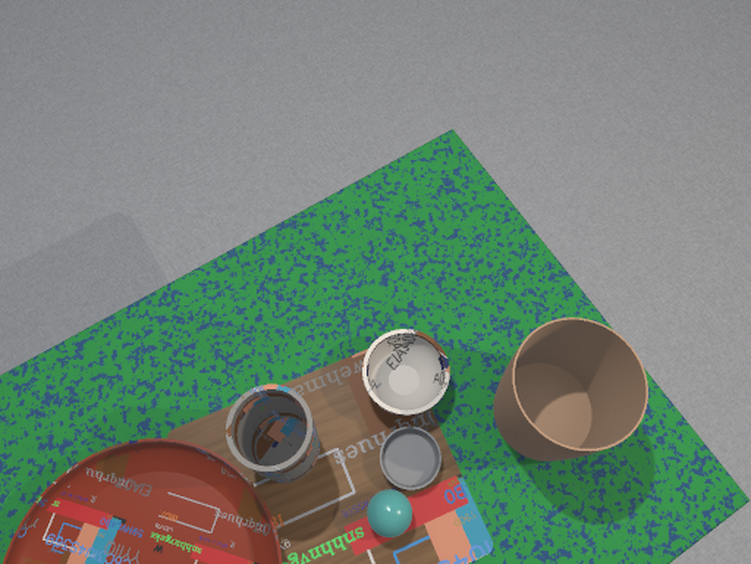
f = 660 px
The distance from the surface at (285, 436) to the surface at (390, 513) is 0.134 m.
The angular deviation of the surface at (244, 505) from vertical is 65 degrees.
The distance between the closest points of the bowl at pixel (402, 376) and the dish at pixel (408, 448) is 0.012 m.
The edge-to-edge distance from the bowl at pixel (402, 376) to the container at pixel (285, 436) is 0.060 m.
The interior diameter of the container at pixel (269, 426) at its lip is 0.063 m.
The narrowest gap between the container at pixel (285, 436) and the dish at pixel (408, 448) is 0.060 m.
